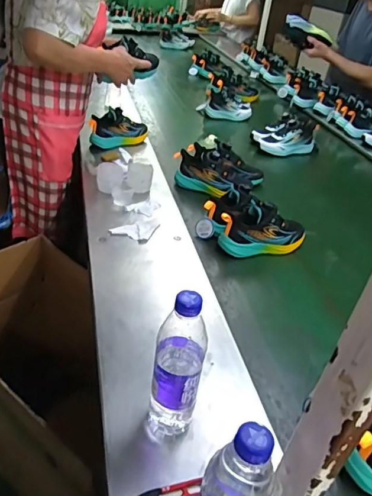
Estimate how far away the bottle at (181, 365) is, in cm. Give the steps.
Edge pixels: (187, 290), (171, 436)
Physical size across the view ~ 18.9 cm
Size in pixels = sqrt((187 - 171)**2 + (436 - 290)**2) = 147 px
Focal length ~ 430 px
Distance = focal length * physical size / size in pixels = 430 * 18.9 / 147 = 55.3 cm
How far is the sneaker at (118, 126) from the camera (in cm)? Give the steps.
Edge pixels: (91, 128), (148, 128)
Physical size across the view ~ 18.5 cm
Size in pixels = 148 - 91 = 57 px
Distance = focal length * physical size / size in pixels = 430 * 18.5 / 57 = 139.6 cm
